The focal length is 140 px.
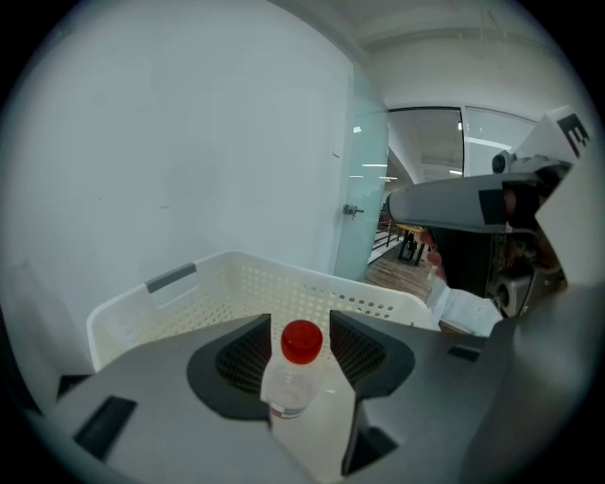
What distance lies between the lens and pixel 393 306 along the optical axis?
18.8cm

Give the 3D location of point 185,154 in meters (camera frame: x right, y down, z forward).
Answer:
(-0.464, -0.350, 0.420)

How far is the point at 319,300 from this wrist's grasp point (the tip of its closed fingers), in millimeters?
129

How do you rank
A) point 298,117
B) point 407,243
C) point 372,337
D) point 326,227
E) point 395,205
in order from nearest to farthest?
point 372,337 → point 395,205 → point 298,117 → point 326,227 → point 407,243

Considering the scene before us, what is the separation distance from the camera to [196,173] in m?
0.473

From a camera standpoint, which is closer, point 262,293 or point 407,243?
point 262,293

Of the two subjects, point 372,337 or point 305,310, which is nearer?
point 372,337

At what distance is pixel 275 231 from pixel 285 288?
0.616m

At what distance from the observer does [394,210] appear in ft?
0.296

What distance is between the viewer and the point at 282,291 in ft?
0.821

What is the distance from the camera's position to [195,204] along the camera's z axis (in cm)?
50.9

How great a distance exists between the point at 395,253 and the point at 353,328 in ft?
13.113

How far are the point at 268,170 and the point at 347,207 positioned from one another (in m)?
0.643

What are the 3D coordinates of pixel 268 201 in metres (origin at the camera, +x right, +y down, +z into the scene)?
(-0.181, -0.219, 0.743)

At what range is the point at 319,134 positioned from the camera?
818 mm

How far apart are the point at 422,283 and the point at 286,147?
9.129ft

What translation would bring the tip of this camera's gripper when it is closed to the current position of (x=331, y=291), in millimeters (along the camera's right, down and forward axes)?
(38, 26, 110)

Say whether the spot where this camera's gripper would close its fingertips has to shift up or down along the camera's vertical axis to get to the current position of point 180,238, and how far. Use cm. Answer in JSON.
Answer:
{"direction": "up", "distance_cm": 6.9}

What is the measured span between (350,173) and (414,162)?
3644mm

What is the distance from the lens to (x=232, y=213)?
2.067 ft

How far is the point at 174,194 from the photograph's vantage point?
1.443 ft

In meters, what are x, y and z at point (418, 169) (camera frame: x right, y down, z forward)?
(3.521, -2.215, 3.361)

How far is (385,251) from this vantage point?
126.28 inches

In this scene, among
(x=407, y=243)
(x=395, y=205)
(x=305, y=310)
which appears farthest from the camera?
(x=407, y=243)

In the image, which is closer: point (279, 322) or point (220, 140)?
point (279, 322)

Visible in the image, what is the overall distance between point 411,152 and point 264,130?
392.7cm

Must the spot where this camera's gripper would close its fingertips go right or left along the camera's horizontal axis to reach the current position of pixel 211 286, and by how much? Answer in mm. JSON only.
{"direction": "left", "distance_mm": 174}
